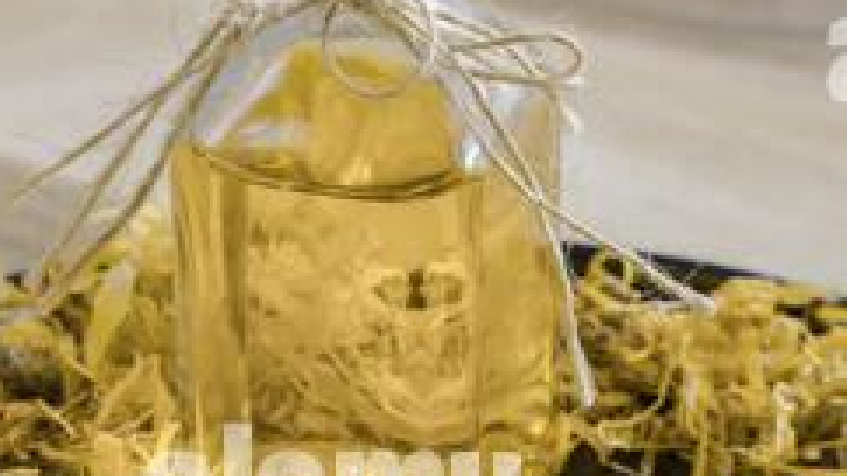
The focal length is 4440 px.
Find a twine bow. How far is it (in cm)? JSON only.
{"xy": [397, 8], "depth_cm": 66.5}
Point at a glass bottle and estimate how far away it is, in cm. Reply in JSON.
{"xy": [362, 204], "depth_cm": 68.4}
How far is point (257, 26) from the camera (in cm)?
67.8
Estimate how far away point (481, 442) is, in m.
0.702
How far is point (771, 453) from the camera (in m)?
0.714
